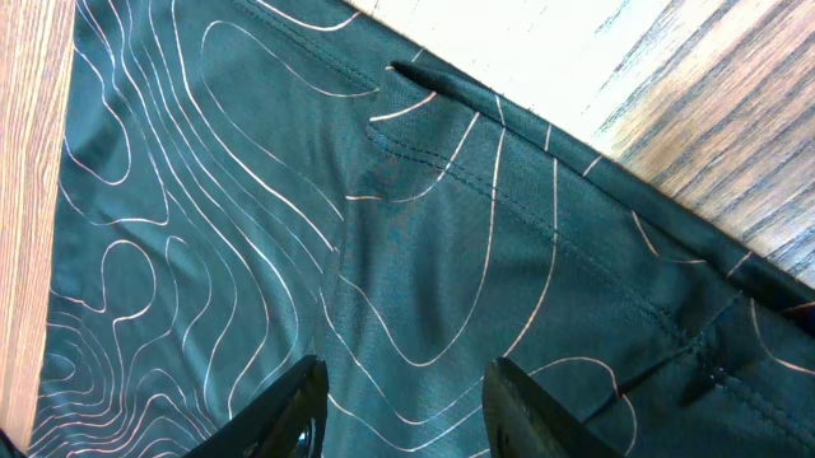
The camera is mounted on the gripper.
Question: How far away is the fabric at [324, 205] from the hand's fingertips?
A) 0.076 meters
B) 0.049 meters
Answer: A

